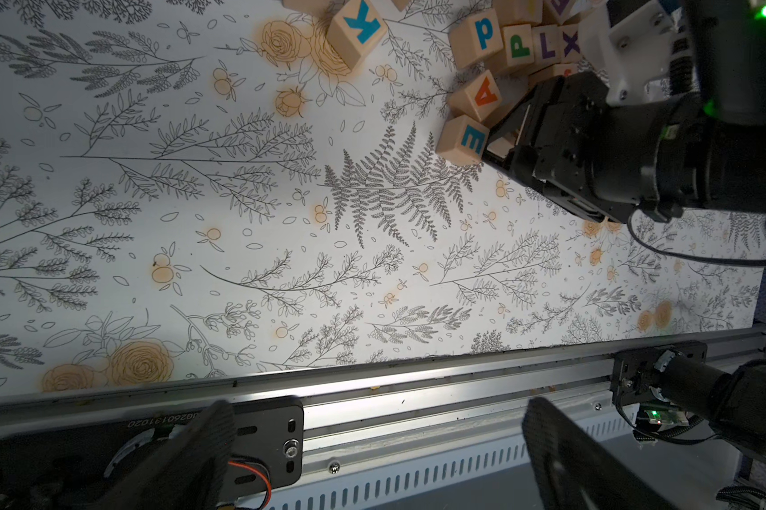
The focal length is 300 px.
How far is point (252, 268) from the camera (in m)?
0.234
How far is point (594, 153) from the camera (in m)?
0.193
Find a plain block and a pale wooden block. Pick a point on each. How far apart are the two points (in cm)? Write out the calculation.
Plain block: pixel (518, 3), depth ≈ 25.1 cm
Pale wooden block: pixel (461, 142), depth ≈ 25.1 cm
Gap in the image plane ≈ 11.9 cm
Depth gap = 25.1 - 25.1 = 0.0 cm
Total distance = sqrt(gap in the image plane^2 + depth gap^2) = sqrt(11.9^2 + 0.0^2) = 11.9 cm
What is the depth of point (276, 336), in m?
0.247
